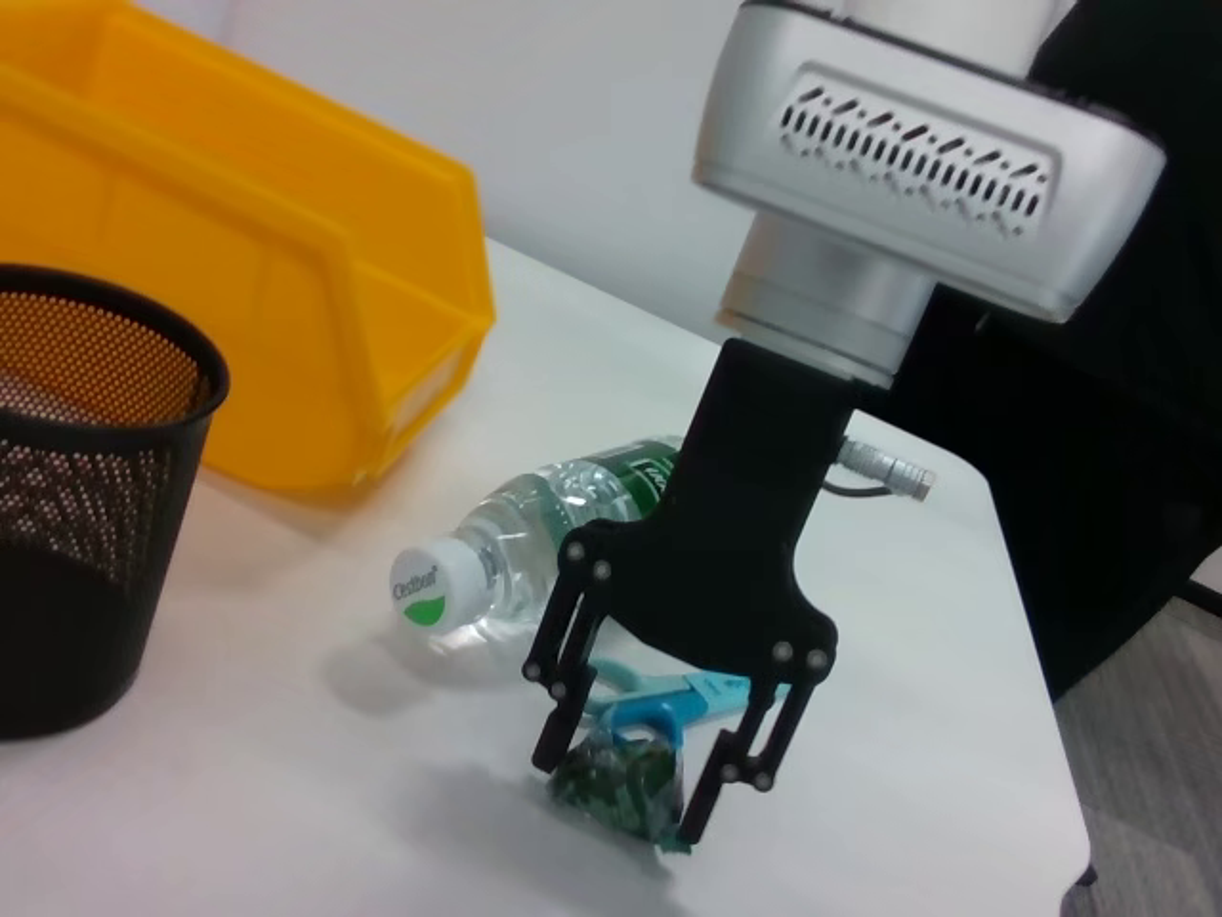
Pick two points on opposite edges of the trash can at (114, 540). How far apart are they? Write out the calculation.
Actual span ≈ 11.9 cm
Edge pixels: (114, 287), (114, 702)
Apparent span = 702 − 287 = 415 px
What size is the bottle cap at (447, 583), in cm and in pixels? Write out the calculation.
Actual span ≈ 3.2 cm
Edge pixels: (394, 601), (485, 571)
Apparent span = √((485 − 394)² + (601 − 571)²) = 96 px
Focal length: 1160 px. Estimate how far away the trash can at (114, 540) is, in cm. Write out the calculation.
Distance = focal length × actual span / apparent span = 1160 × 11.9 / 415 = 33.3 cm
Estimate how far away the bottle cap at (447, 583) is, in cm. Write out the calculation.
Distance = focal length × actual span / apparent span = 1160 × 3.2 / 96 = 38.7 cm
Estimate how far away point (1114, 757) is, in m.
2.180
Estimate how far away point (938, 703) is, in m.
0.536
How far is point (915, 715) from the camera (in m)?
0.518
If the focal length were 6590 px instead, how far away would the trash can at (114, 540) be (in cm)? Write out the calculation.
Distance = focal length × actual span / apparent span = 6590 × 11.9 / 415 = 189.0 cm
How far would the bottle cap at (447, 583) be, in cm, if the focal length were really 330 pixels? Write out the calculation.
Distance = focal length × actual span / apparent span = 330 × 3.2 / 96 = 11.0 cm
